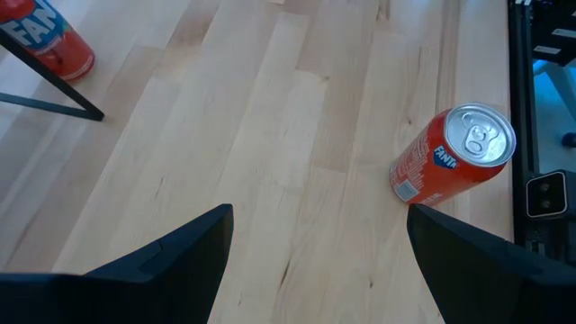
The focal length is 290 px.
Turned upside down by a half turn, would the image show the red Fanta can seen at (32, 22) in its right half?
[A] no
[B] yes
[B]
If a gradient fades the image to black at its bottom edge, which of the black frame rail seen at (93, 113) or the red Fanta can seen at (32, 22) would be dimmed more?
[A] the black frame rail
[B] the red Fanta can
[A]
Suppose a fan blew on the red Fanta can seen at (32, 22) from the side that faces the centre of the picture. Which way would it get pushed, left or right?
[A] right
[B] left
[B]
